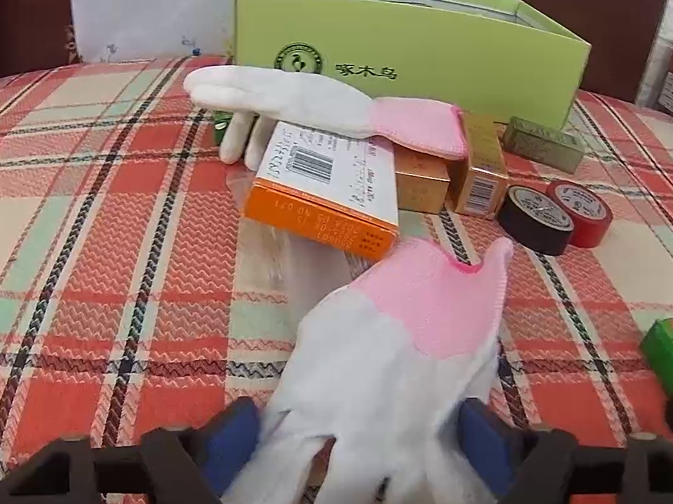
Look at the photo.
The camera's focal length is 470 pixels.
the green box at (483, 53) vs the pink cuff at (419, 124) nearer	pink cuff
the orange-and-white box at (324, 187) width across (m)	0.065
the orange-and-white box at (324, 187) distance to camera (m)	0.203
